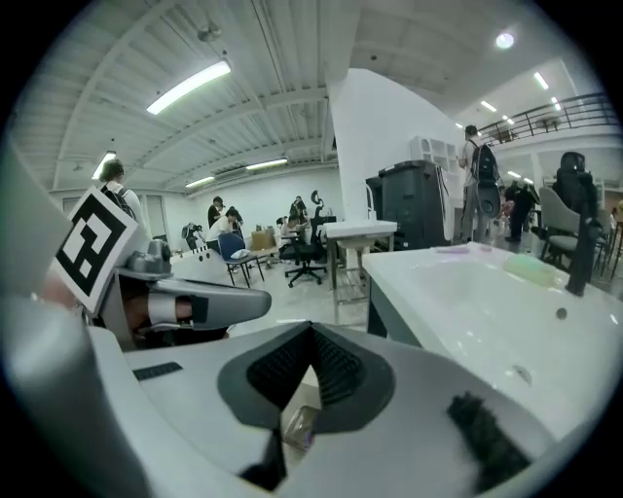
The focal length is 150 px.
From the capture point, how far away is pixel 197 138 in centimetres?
200.9

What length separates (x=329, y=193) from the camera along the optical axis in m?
4.387

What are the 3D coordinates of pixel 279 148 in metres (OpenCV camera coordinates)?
(-0.862, -2.528, 3.134)

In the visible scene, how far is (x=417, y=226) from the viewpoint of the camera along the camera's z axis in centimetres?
113.5

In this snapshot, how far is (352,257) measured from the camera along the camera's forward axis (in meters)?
1.654

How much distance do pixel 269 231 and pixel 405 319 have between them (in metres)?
4.528

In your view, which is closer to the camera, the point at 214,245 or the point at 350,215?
the point at 350,215

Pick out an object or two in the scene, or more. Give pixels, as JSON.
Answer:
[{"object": "sink", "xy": [468, 291]}]

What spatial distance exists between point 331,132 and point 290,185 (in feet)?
6.635

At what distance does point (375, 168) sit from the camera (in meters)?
2.035

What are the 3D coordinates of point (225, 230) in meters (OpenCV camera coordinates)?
(-1.601, -0.367, 2.370)

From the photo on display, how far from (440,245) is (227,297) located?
166.6 centimetres

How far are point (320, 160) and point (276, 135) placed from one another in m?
1.724

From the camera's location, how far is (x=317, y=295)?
5.325 ft

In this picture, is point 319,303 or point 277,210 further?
point 277,210

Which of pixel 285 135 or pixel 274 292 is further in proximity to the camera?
pixel 285 135

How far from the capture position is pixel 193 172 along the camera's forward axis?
3200 millimetres

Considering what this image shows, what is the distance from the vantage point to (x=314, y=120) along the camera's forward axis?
2.344m
